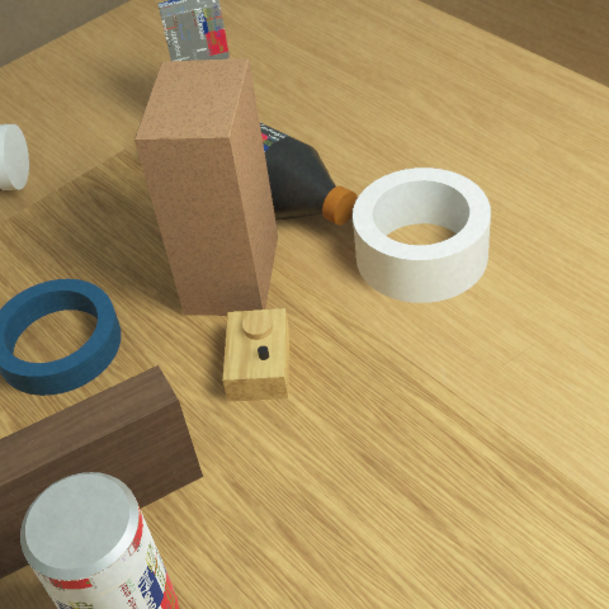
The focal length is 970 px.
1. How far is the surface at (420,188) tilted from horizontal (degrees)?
90
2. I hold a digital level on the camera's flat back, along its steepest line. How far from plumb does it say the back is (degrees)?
47
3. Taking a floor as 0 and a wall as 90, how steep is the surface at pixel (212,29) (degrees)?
90
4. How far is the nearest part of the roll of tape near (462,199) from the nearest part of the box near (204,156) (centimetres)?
6.8
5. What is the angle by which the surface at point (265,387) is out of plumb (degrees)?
0
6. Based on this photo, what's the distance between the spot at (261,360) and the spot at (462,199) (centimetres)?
21.5
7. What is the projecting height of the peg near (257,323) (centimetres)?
0.6
